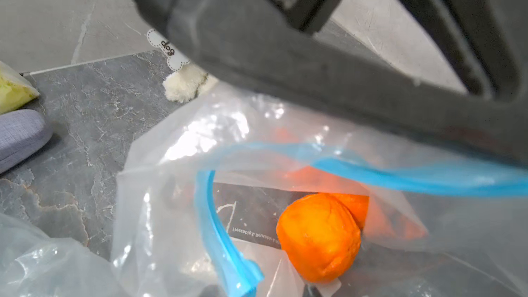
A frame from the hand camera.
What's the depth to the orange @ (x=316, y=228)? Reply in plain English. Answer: Around 17.7 centimetres.
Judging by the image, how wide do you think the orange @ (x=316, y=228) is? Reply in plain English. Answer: Best guess: 6.0 centimetres.
